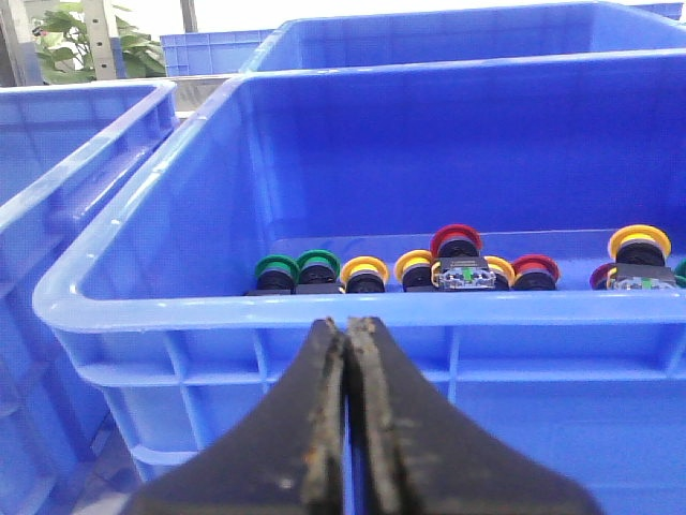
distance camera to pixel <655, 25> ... 22.6 inches
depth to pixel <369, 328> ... 4.3 inches
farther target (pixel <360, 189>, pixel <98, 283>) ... pixel <360, 189>
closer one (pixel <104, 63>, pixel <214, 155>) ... pixel <214, 155>
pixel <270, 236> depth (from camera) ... 19.6 inches
